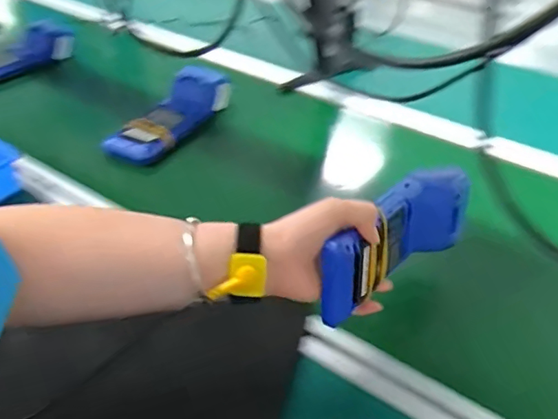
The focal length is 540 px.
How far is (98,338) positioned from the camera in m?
0.495

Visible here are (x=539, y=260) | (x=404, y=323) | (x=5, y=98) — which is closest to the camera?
(x=539, y=260)

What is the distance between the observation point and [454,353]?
2.553 feet

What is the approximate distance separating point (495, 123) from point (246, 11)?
50.6 centimetres

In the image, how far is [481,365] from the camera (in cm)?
76.8

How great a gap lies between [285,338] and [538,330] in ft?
1.413

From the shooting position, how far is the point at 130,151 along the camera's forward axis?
2.350ft

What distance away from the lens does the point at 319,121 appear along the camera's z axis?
925 millimetres

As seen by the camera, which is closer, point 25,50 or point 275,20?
point 25,50

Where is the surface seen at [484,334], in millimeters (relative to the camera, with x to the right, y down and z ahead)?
(291, 177, 759)

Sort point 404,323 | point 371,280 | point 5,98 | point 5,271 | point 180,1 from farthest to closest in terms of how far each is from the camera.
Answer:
point 180,1 > point 5,98 > point 404,323 > point 371,280 > point 5,271

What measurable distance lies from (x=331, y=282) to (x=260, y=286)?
65 millimetres

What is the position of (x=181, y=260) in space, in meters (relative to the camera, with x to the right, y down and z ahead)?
(-0.070, 0.037, 0.389)

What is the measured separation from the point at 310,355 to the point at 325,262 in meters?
0.129

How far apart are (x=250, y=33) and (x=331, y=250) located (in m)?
0.771

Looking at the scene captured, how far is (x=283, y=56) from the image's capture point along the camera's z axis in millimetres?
1068

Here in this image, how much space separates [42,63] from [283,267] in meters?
0.688

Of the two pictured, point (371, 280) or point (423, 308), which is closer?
point (371, 280)

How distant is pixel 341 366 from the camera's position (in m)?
0.499

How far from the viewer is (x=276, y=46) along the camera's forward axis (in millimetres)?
1066

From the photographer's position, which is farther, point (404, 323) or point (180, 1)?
point (180, 1)

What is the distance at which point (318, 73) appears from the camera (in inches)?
36.47

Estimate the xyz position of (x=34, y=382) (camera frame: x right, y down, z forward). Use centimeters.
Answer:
(-20.6, 14.6, 45.6)
